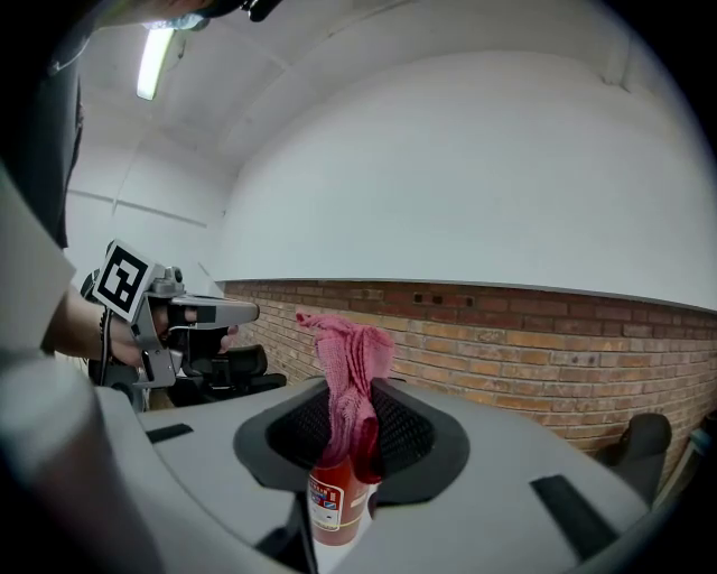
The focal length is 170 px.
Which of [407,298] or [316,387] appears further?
[407,298]

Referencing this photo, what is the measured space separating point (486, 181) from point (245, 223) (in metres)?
1.747

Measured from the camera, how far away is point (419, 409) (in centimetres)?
6.3

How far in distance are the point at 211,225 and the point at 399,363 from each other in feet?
8.887

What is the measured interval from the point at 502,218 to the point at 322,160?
98.8 cm

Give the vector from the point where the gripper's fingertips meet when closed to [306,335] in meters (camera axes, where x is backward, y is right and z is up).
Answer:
(-0.885, -0.281, -0.178)

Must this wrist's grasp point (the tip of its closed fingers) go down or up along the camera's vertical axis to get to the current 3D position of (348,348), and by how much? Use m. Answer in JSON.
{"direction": "up", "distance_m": 0.020}

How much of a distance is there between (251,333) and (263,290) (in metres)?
0.428

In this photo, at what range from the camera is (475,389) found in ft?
1.668

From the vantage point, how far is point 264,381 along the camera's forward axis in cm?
61.0

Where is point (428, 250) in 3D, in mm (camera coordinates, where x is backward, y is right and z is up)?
(-521, 245, 155)

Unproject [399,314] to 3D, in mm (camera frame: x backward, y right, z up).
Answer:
(-703, 192, -72)

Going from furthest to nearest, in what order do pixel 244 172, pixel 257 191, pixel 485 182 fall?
pixel 244 172
pixel 257 191
pixel 485 182

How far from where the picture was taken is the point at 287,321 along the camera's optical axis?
1.103 metres

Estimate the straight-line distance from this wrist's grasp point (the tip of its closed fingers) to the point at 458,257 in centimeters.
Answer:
52.3

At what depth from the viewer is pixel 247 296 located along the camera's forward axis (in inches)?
58.86

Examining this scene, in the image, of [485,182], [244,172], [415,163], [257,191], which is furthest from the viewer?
[244,172]

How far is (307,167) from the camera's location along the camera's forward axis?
92.1 centimetres

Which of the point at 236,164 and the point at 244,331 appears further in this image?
the point at 236,164

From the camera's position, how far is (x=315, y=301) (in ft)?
3.193

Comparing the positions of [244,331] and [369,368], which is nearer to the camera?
[369,368]

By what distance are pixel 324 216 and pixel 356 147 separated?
1.413 ft

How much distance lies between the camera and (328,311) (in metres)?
0.912

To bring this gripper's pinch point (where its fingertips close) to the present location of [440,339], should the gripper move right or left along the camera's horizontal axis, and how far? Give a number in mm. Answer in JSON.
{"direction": "right", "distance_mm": 343}

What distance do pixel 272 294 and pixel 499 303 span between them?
4.469 ft

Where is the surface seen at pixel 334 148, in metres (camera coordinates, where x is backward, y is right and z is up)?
(-0.812, -0.117, 0.884)

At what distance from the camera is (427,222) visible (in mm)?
525
